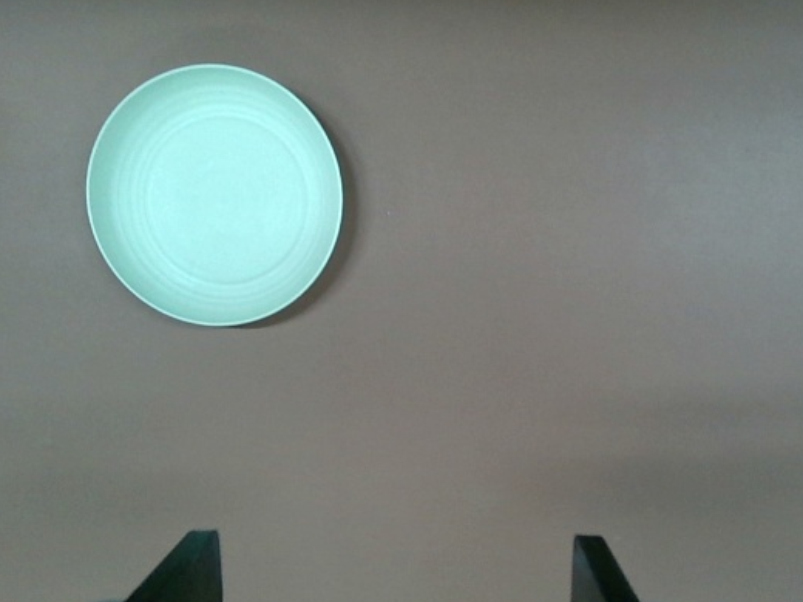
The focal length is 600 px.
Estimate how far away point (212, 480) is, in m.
0.578
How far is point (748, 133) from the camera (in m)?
0.542
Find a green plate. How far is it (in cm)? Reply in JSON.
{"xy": [216, 181], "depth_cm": 54.5}
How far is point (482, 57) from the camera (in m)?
0.536
